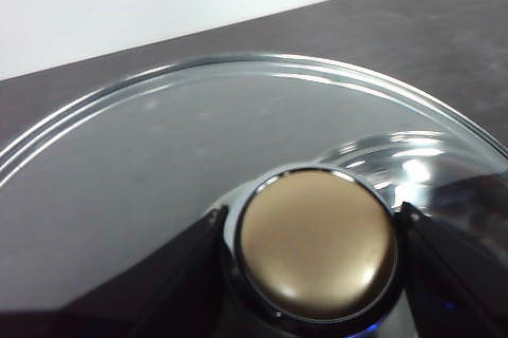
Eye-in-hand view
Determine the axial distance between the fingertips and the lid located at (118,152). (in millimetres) Around 99 millimetres forward.
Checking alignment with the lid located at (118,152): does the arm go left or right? That's left.
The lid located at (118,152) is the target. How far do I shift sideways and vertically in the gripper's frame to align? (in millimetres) It's 95 millimetres left and 24 millimetres down.
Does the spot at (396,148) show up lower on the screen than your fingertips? No.
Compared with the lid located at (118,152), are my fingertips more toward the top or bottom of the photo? The fingertips are closer to the bottom edge than the lid located at (118,152).
